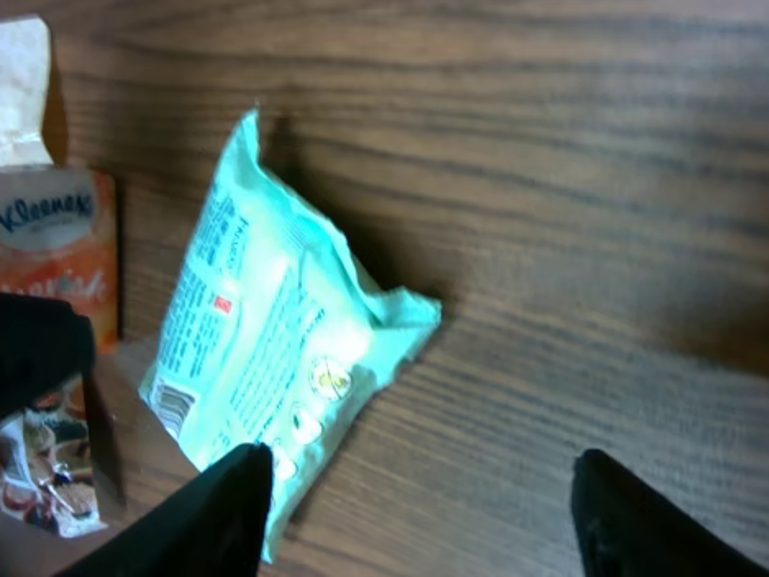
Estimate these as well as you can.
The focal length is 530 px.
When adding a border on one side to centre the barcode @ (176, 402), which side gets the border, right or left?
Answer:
left
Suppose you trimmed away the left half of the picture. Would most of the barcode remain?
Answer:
no
